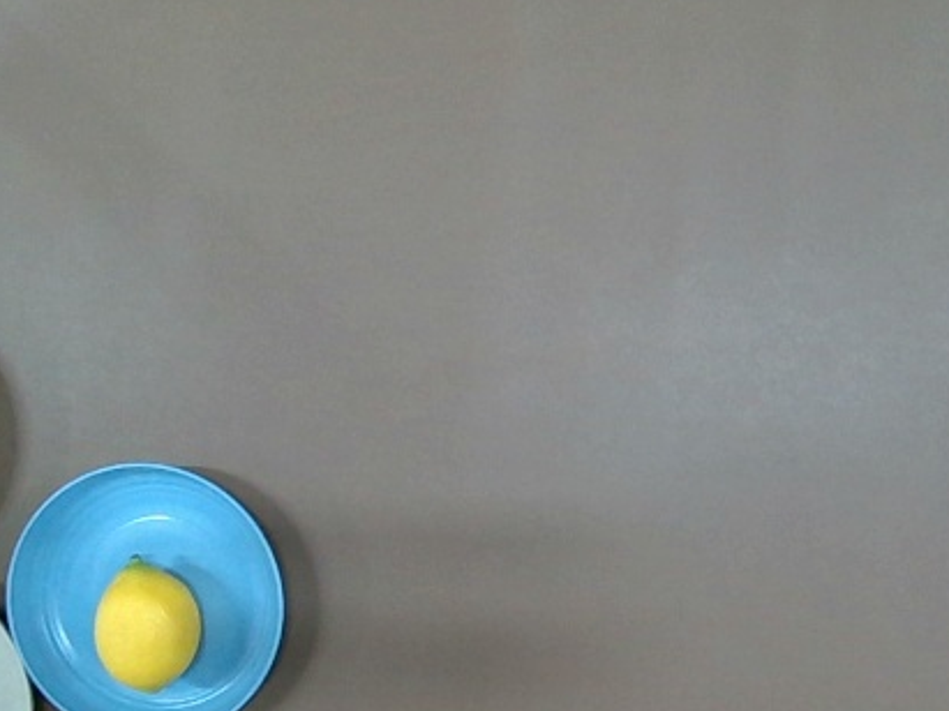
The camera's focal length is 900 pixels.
[request] Is the lemon small enough across to fit between gripper fingers set to 0.1 meters?
[reply] Yes.
[request] which way would the blue plate at pixel (229, 543) have to go, left or right, to be in the middle of the frame horizontally?
[reply] Right.
[request] Right or left: which way would the lemon need to move to be horizontally centred in the frame?
[reply] Right.
